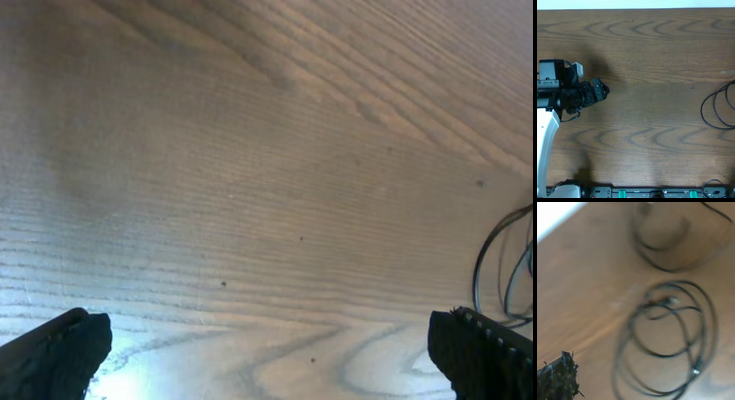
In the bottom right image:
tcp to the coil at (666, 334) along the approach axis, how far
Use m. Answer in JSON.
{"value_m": 0.230}
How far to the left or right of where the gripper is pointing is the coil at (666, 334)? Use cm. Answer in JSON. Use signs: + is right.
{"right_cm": 1.3}
